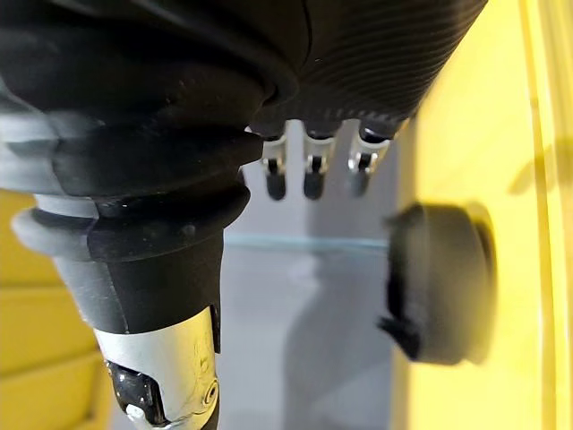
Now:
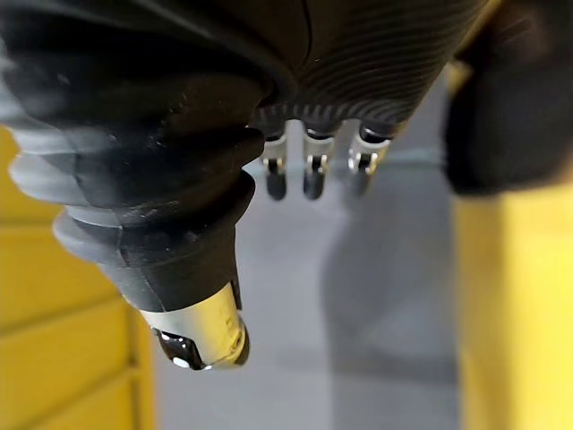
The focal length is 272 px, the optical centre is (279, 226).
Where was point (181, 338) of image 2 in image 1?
on the gripper
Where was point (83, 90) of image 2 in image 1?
on the gripper
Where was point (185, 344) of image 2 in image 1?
on the gripper
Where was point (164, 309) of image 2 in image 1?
on the gripper
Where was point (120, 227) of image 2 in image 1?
on the gripper
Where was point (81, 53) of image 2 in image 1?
on the gripper
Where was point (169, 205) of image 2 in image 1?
on the gripper
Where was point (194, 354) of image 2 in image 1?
on the gripper
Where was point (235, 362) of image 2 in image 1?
on the gripper
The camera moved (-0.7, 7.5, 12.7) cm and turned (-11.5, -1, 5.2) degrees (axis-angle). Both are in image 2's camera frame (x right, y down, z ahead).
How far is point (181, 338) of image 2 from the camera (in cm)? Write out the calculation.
In image 1: it moves with the camera, so can't triangulate
Estimated depth ≈ 8.5 cm
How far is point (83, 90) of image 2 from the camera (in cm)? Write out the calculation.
In image 1: it moves with the camera, so can't triangulate
Estimated depth ≈ 3.7 cm
